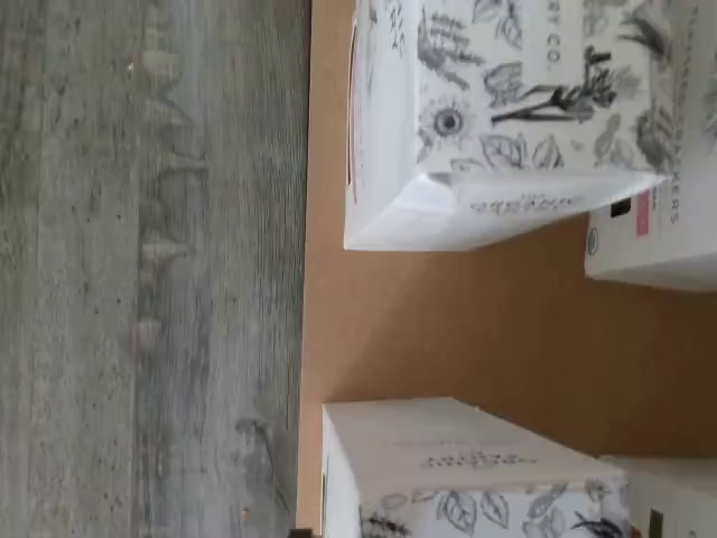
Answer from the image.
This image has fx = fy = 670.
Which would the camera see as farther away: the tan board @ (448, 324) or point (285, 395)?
point (285, 395)
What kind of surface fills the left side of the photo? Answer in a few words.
Grey wood-grain flooring
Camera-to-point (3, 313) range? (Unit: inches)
approx. 14.9 in
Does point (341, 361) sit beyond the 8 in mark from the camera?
yes
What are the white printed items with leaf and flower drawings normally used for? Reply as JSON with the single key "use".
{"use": "packaging and holding a product"}
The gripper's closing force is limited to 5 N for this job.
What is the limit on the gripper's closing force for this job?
The closing force is limited to 5 N.
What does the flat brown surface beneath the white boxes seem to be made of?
It seems to be made of cardboard.
